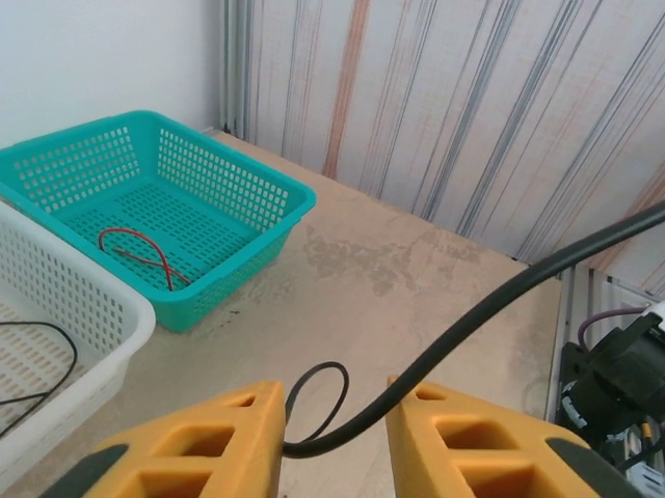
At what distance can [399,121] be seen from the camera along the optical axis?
732 millimetres

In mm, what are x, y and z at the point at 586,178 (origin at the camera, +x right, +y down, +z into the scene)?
(406, -106, 631)

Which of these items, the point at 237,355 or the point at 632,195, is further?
the point at 632,195

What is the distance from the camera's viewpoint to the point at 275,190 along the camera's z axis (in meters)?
0.57

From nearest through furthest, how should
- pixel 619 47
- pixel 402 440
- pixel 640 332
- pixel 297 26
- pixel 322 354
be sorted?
pixel 402 440 < pixel 640 332 < pixel 322 354 < pixel 619 47 < pixel 297 26

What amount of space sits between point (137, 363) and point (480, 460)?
0.44 m

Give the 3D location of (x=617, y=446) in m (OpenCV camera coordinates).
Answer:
(0.318, 0.220, 0.440)

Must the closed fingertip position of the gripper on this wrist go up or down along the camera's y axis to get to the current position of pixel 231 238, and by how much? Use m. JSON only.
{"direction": "up", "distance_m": 0.047}

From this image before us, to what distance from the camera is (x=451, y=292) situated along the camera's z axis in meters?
0.60

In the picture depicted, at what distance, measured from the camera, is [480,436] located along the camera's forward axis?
71 millimetres

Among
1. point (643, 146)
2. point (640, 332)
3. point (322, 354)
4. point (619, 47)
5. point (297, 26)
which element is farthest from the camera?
point (297, 26)

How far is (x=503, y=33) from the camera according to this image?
0.59m

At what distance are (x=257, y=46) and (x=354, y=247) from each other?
45.9 cm

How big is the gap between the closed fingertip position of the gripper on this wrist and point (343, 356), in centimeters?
39.9

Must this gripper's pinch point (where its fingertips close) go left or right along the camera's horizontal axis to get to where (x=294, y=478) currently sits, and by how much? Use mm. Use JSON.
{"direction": "left", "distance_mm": 32}

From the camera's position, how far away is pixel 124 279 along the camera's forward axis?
1.239ft

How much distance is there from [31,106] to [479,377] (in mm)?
723

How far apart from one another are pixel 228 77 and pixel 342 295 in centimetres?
55.0

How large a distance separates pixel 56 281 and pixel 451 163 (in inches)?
24.28

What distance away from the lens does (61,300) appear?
0.42 metres

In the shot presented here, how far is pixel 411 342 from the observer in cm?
51.2

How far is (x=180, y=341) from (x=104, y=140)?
1.135 feet

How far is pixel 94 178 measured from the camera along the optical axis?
23.86 inches

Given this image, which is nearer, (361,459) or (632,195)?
(361,459)

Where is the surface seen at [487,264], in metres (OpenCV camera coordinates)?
(0.261, 0.029, 0.661)

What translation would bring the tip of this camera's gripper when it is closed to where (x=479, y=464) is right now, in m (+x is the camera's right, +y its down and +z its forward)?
(0.021, -0.003, -0.036)

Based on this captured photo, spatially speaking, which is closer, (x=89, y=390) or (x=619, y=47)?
(x=89, y=390)
